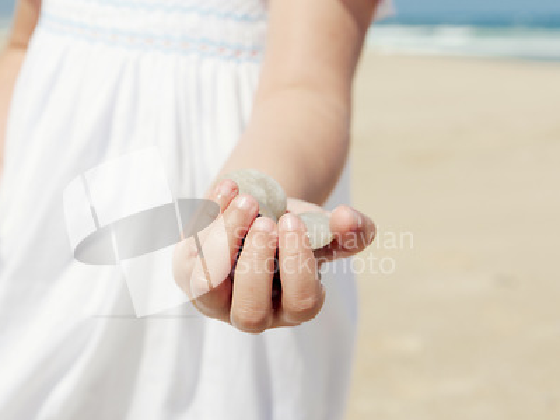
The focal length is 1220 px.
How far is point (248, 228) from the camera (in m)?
0.42
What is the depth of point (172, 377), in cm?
53.9
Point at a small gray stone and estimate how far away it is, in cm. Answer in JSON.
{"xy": [261, 191], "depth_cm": 44.1}
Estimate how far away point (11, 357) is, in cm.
55.1
